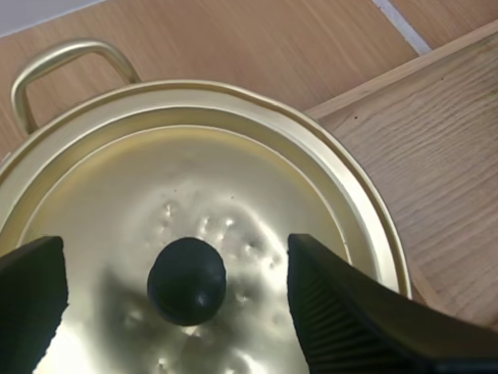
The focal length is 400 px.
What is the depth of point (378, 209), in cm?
16.3
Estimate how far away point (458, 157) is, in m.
0.25
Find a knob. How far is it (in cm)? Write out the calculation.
Position in the image: (186, 280)
Opposite edges: (169, 321), (208, 243)
Size in pixels = √((208 - 169)² + (321 - 243)²) = 87 px
Real size ≈ 2.8 cm
Depth = focal length · real size / size in pixels = 400 · 2.8 / 87 = 12.9 cm
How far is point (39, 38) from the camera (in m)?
0.27
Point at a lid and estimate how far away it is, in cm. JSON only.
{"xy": [232, 179], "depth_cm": 16.4}
